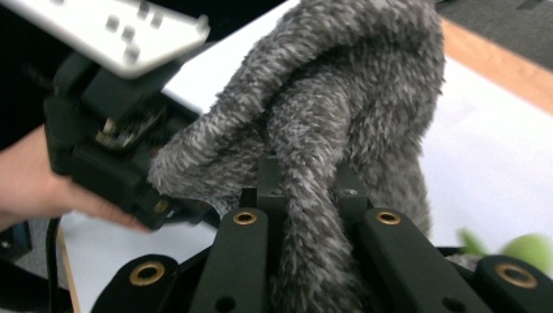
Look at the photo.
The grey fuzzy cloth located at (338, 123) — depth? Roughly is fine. about 9 cm
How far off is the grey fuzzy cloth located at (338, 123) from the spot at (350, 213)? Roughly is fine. about 3 cm
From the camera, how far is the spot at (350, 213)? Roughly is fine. about 8 cm
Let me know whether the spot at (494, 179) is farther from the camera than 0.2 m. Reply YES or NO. YES
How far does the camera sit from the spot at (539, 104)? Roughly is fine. about 31 cm
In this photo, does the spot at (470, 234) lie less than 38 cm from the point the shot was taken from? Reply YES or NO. YES
